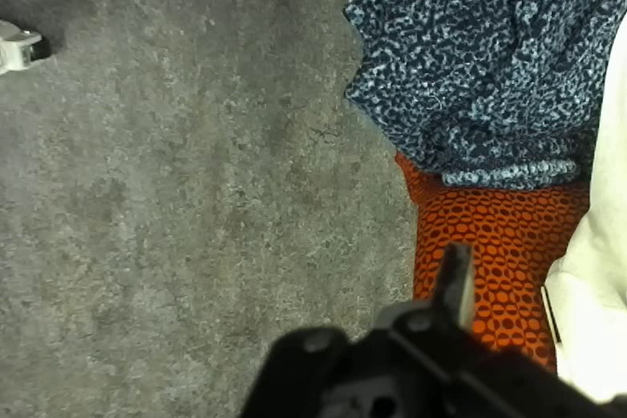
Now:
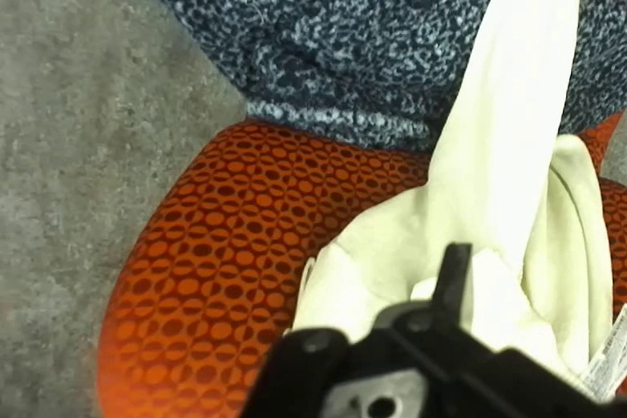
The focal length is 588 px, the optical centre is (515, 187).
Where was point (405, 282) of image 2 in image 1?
[616, 291]
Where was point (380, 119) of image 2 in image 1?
[545, 165]
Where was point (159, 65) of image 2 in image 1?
[260, 146]
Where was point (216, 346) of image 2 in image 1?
hidden
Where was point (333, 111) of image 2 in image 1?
[514, 168]
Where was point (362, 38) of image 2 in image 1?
[524, 105]
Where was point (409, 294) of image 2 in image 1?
[625, 301]
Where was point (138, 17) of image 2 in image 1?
[238, 108]
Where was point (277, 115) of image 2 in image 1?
[474, 180]
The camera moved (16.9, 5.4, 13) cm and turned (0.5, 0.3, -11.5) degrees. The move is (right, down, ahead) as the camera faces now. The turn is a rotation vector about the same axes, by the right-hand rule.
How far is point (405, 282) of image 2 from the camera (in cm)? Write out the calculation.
Match in image 1: (616, 291)
Lens distortion: small
Corrected for the turn = (616, 291) rotated by (-0.5, -0.3, 11.5) degrees = (590, 314)
Disparity in x = 590 − 405 = 185 px
Pixels from centre = 590 − 515 = 75 px
Depth = (focal length × move right − pixels from centre × move ahead) / disparity = (588 × 16.9 − 75 × 13) / 185 = (9937.2 − 975) / 185 = 8962.2 / 185 = 48.4 cm
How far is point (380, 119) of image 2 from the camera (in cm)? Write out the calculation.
Match in image 1: (545, 165)
Lens distortion: small
Corrected for the turn = (545, 165) rotated by (-0.5, -0.3, 11.5) degrees = (545, 176)
Disparity in x = 545 − 380 = 165 px
Pixels from centre = 545 − 515 = 30 px
Depth = (focal length × move right − pixels from centre × move ahead) / disparity = (588 × 16.9 − 30 × 13) / 165 = (9937.2 − 390) / 165 = 9547.2 / 165 = 57.9 cm
